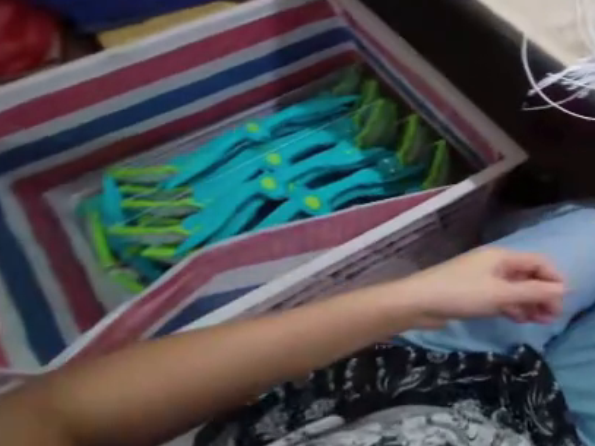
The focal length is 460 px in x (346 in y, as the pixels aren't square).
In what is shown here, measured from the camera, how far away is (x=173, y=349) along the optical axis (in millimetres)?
340

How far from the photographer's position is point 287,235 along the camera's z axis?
0.837 m

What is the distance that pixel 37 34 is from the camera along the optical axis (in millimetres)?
1029

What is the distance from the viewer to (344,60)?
104.2cm

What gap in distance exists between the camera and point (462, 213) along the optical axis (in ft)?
3.152

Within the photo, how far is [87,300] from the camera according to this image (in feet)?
3.850

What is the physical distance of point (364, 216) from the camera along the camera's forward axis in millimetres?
755

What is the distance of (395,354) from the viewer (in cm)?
43.9

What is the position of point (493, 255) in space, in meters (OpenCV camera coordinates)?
(0.140, 0.038, 0.339)

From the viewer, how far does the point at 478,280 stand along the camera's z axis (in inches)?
12.91
